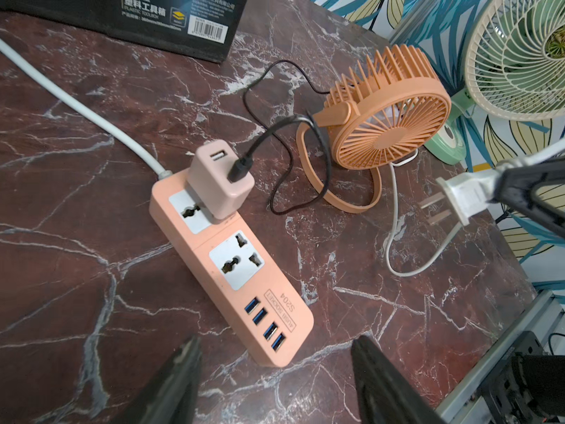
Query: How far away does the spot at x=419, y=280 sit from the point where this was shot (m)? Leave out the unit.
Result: 0.333
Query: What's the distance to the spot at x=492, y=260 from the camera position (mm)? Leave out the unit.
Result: 465
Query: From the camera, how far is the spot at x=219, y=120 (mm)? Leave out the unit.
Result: 271
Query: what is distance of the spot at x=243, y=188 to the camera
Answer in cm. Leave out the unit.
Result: 15.8
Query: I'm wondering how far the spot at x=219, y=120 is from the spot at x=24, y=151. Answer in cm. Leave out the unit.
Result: 16.6
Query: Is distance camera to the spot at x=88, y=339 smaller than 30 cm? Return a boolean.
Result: true
